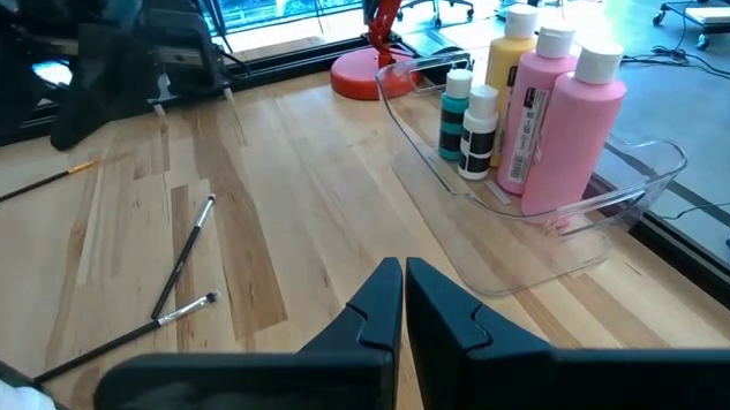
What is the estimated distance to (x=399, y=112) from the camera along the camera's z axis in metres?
0.545

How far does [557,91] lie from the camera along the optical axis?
29.3 cm

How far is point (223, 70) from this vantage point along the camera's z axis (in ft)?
2.055

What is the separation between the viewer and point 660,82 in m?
2.404

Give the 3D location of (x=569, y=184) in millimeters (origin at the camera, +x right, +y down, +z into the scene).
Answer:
(182, -18, 327)

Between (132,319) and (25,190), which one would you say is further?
(25,190)

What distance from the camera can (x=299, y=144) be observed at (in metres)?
0.499

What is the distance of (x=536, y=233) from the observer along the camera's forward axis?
1.180 ft

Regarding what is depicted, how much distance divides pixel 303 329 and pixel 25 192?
1.379ft

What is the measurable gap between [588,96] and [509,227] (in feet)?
0.463

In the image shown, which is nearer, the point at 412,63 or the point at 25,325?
the point at 25,325

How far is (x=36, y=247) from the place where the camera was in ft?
1.282

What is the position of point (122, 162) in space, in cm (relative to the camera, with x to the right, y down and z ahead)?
(-32.3, -5.6, 49.5)

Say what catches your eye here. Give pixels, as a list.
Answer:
- clear bin (641, 182)

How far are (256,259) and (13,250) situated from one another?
0.266 metres

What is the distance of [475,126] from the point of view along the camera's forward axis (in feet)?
1.232

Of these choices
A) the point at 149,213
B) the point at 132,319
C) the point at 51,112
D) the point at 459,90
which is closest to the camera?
the point at 132,319

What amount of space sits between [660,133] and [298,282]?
239.1 cm
